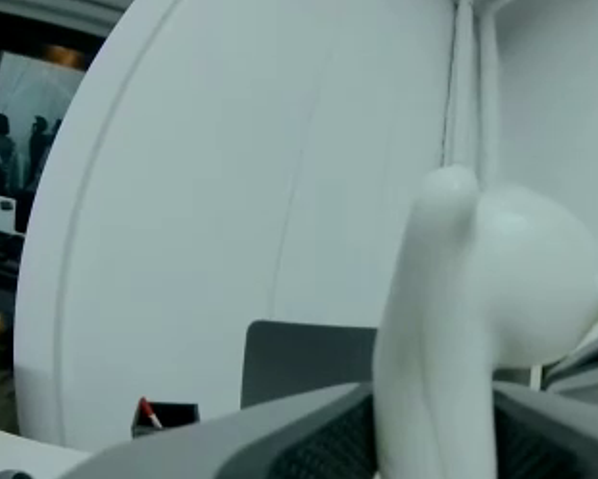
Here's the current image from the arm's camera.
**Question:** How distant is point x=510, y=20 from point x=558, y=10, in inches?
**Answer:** I'd say 11.9in.

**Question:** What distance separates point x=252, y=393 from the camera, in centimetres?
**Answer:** Somewhere near 44.7cm.

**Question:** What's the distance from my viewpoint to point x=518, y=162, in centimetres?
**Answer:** The camera is 92.4cm from point x=518, y=162.

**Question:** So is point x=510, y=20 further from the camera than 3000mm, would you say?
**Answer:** nope

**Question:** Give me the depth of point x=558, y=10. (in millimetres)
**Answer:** 815mm from the camera.

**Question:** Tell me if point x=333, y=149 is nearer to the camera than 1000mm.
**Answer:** yep

